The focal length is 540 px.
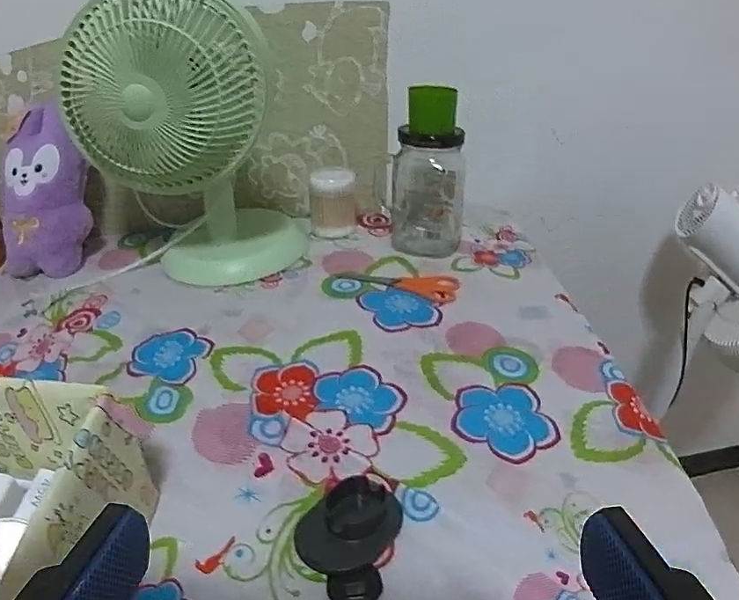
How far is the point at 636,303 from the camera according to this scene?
849 mm

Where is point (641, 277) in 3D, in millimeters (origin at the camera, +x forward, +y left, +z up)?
(823, -452, 46)

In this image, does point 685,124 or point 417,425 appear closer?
point 417,425

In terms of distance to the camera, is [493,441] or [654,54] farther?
[654,54]

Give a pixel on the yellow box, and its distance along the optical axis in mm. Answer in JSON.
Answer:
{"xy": [17, 426], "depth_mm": 283}

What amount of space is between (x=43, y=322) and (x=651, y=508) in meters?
0.591

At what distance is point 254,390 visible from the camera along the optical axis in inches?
16.40

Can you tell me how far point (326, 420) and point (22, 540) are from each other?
237 mm

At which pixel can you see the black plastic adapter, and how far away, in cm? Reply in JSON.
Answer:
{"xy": [348, 531], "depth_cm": 28.6}

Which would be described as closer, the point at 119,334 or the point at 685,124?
the point at 119,334

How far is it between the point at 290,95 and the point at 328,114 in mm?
54

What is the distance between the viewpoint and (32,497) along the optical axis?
0.271 m

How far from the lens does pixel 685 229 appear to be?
646 mm

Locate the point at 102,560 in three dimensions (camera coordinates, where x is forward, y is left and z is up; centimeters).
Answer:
(8.3, 5.0, -4.7)

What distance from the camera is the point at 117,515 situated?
0.096 meters

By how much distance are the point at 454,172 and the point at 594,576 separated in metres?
0.510

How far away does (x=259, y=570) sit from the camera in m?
0.278

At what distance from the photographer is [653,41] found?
0.624 m

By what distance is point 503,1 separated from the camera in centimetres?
59.5
